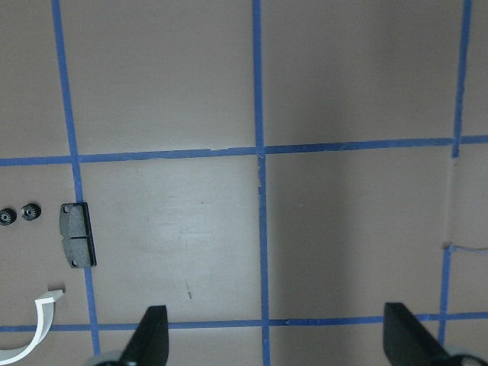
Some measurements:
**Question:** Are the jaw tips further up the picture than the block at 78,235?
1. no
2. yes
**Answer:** 1

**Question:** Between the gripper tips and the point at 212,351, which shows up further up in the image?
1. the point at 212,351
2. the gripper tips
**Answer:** 2

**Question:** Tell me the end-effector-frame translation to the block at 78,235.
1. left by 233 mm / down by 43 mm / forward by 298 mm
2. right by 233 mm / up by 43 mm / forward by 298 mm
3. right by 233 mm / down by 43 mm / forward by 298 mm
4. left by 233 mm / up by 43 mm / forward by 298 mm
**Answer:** 1

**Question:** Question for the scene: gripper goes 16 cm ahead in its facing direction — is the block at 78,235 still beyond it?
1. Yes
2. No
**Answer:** 1

